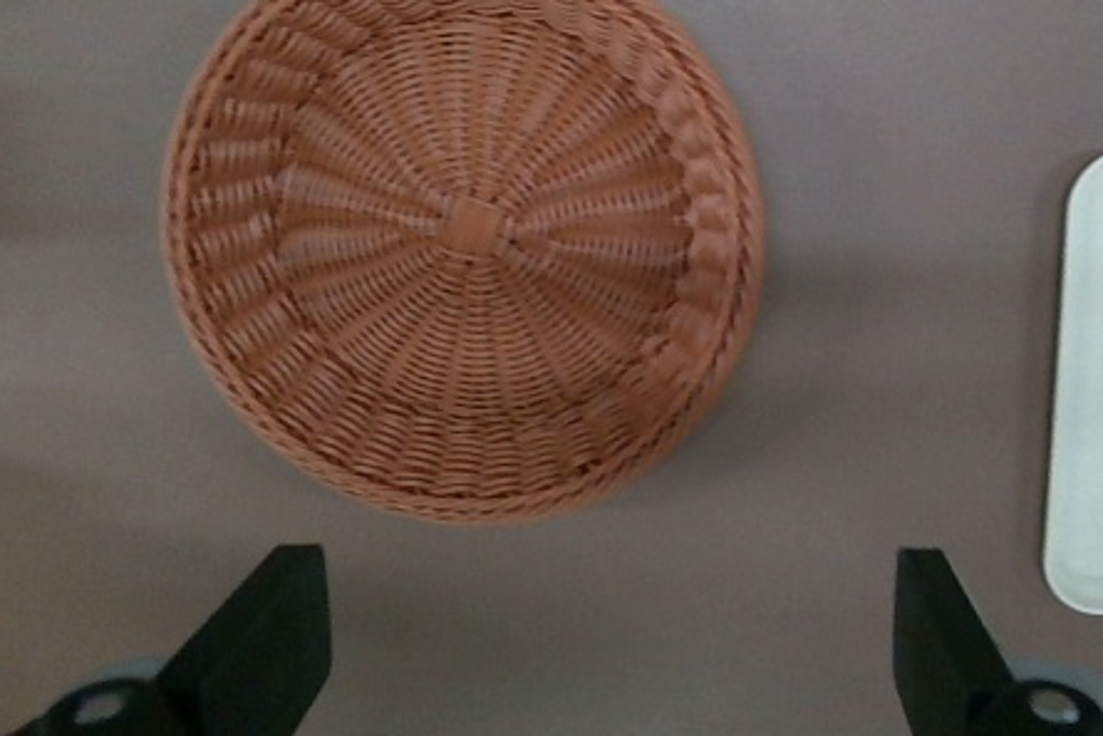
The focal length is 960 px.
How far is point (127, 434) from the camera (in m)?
0.542
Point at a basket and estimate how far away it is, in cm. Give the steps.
Pixel: (467, 199)
Edge pixels: (164, 224), (762, 224)
Size in pixels = 762 − 164 = 598 px
Physical size ≈ 29.0 cm
Depth = focal length × physical size ÷ size in pixels = 960 × 29.0 ÷ 598 = 46.6 cm
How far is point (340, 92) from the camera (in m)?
0.494
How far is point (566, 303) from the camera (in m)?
0.511
